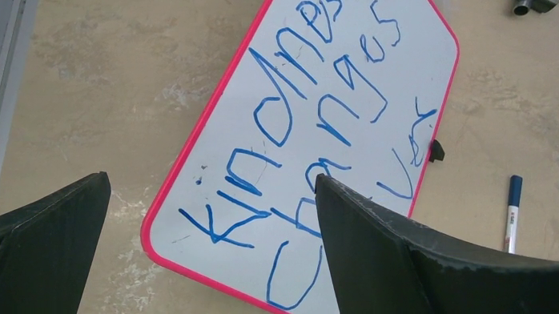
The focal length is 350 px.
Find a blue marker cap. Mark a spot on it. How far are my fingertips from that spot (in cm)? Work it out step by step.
Where the fingertips would meet: at (210, 181), depth ≈ 14.8 cm
Blue marker cap: at (516, 181), depth ≈ 45.1 cm
Ahead = object depth - fingertip depth = 45.1 - 14.8 = 30.3 cm
Right of the fingertips ≈ 39.0 cm
Down from the fingertips ≈ 5.1 cm
Straight-line distance = √(ahead² + right² + down²) = √(30.3² + 39.0² + 5.1²) = 49.6 cm
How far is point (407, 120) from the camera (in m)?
0.410
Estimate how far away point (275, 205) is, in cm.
30.1
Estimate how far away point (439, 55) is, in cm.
45.2
